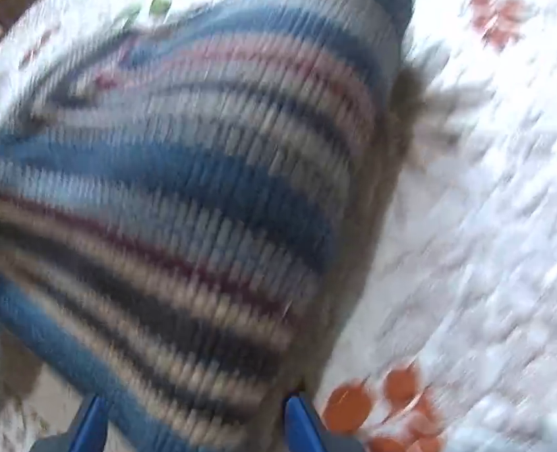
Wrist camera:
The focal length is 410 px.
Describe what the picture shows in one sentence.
A slightly blurry close-up shows a ribbed knit item with blue, grey, tan and dark red stripes lying on a whitish surface with orange-red floral patterns, with two blue gripper tips at the bottom edge.
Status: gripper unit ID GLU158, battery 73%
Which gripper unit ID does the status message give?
GLU158
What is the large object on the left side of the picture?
It is a striped, ribbed knitted item, possibly a sock or a sweater.
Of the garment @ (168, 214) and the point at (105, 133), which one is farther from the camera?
point at (105, 133)
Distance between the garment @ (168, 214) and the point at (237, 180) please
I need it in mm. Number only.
29
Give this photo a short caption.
Striped knitwear on a floral surface
